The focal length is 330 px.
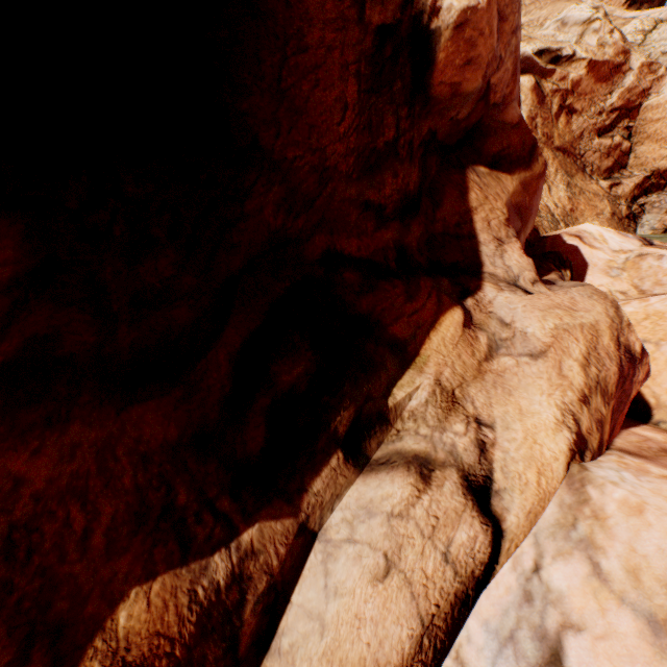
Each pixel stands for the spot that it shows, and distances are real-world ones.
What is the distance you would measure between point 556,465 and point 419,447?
1675mm

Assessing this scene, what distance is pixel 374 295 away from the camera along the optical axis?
170 inches

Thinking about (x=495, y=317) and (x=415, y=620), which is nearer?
(x=415, y=620)

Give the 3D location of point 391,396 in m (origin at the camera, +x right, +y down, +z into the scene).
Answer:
(0.67, 0.73, 3.85)

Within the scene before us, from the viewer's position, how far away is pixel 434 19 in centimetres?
468

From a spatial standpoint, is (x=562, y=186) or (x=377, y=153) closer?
(x=377, y=153)

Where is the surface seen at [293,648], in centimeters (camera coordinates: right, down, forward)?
(-34, 265, 280)

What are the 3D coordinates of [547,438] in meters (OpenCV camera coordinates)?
(2.55, 1.25, 3.96)

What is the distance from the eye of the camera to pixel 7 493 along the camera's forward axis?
80.1 inches

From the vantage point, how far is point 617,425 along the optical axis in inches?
196

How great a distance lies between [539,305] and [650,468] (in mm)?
2327

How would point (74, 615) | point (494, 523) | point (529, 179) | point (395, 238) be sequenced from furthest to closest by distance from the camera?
point (529, 179) → point (395, 238) → point (494, 523) → point (74, 615)

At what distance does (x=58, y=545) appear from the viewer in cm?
230

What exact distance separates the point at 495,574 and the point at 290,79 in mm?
5955

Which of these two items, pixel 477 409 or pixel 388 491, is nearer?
pixel 388 491

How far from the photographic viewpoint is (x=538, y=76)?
1524 centimetres

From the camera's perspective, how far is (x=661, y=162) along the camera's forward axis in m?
17.1

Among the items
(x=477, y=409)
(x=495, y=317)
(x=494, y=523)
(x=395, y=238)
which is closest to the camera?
(x=494, y=523)

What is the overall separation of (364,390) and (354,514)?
127 centimetres

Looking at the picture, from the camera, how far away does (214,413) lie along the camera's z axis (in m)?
3.31

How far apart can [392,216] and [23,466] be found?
4.98 m

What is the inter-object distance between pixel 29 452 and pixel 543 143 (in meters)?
20.7

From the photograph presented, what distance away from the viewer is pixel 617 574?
281 cm
